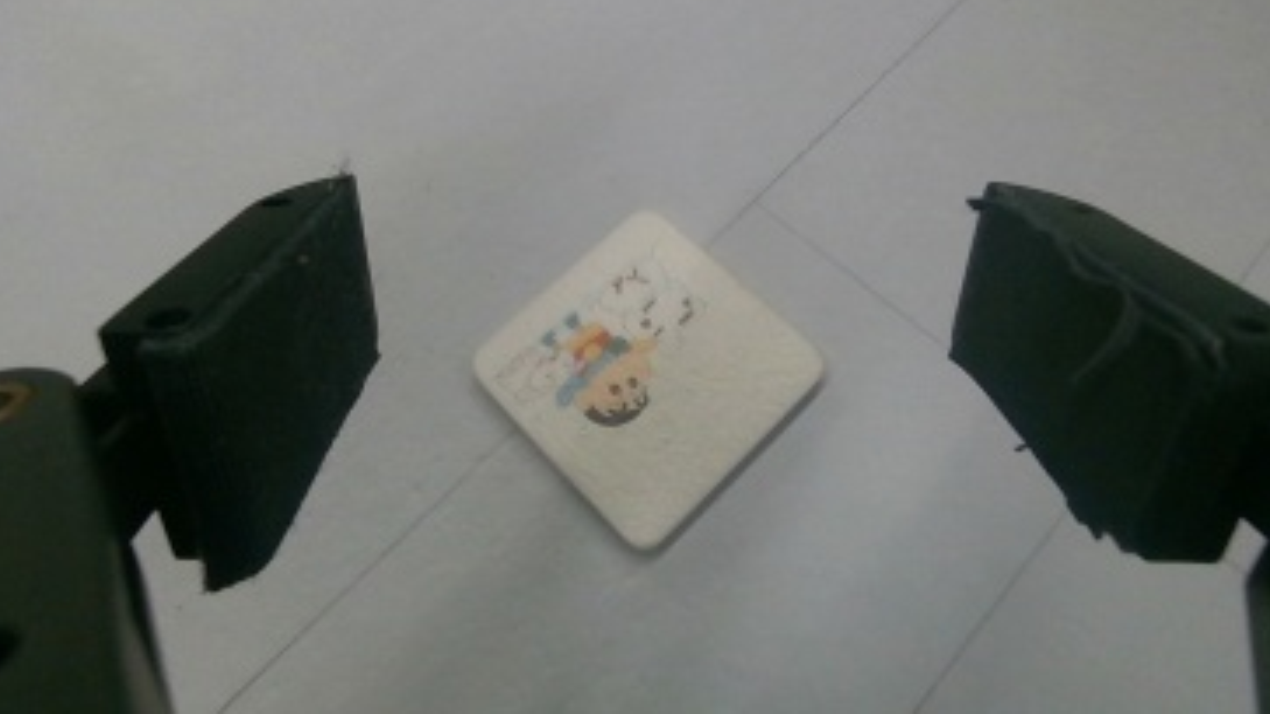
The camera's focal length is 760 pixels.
### What's the small white square card's width?
1: 1.1 in
2: 0.3 in
3: 2.2 in
4: 0.6 in
3: 2.2 in

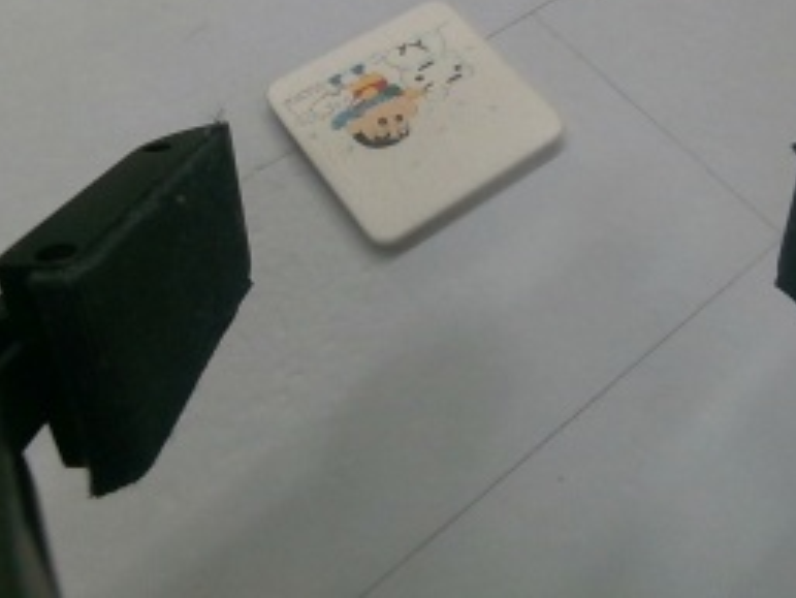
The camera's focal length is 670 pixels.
### What's the card's width?
1: 4.2 in
2: 8.3 in
3: 16.1 in
4: 2.2 in
4: 2.2 in

